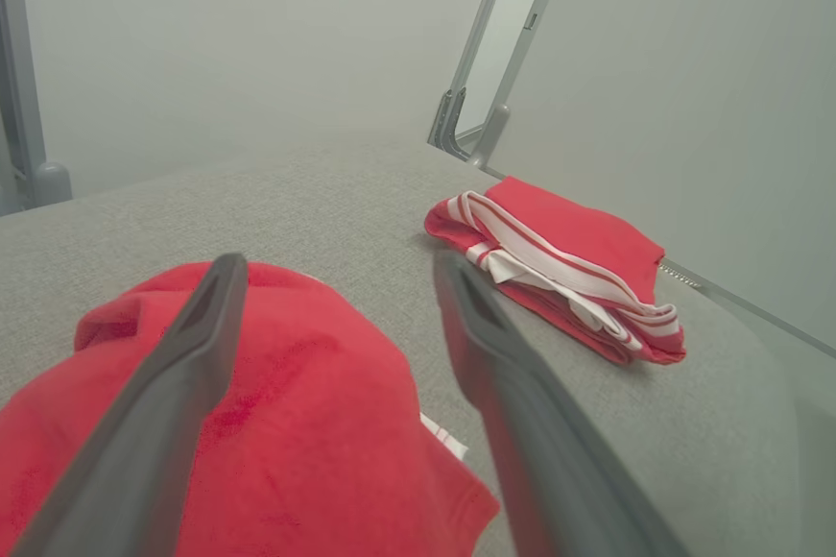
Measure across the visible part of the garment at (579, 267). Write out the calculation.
Physical span: about 16.2 cm
Edges: (462, 193), (682, 332)
Span in the image = sqrt((682 - 462)^2 + (332 - 193)^2) = 260 px
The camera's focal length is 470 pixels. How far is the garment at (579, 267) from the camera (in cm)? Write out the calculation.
Depth = focal length * physical span / span in the image = 470 * 16.2 / 260 = 29.3 cm
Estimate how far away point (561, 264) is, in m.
0.319
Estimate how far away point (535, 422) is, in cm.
6.6
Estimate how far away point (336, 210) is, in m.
0.387
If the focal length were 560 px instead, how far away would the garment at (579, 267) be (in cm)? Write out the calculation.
Depth = focal length * physical span / span in the image = 560 * 16.2 / 260 = 34.9 cm
